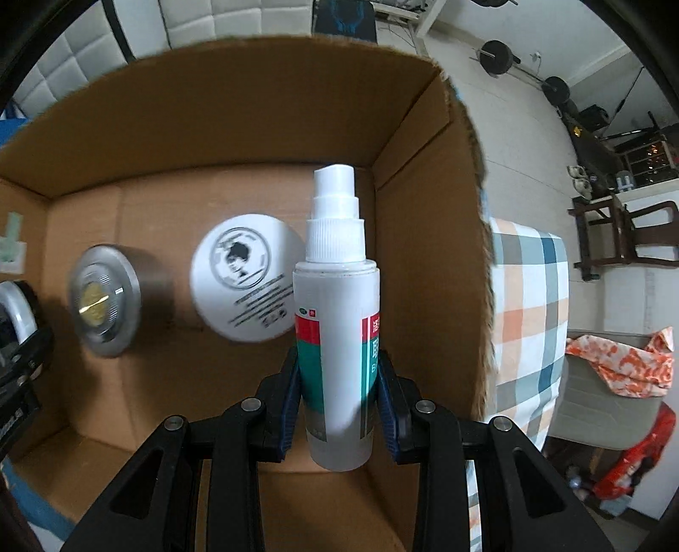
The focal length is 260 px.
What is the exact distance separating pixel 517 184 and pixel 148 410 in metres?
1.559

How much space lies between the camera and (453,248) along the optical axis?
98 millimetres

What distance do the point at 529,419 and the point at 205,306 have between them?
336 mm

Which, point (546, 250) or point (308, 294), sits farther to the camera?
point (546, 250)

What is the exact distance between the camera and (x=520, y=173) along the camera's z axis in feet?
3.508

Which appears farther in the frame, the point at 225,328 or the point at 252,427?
the point at 225,328

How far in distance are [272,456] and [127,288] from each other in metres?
0.115

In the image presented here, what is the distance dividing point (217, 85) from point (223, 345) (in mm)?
151

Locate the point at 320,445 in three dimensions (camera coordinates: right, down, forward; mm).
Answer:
(-8, 73, 104)

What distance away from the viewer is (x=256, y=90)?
0.276ft

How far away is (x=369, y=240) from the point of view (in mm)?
176

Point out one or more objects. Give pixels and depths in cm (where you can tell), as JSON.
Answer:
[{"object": "wooden chair", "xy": [624, 238]}, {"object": "silver jar", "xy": [106, 308]}, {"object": "white jar", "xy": [246, 278]}, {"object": "checked cover", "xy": [531, 297], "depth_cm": 20.9}]

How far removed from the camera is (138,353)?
14.8cm

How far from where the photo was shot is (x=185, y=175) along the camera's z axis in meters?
0.153

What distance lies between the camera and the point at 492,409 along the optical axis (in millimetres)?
201

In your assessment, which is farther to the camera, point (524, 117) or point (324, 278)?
point (524, 117)

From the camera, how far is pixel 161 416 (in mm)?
150

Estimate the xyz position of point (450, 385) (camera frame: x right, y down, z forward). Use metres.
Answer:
(0.048, 0.042, 0.100)
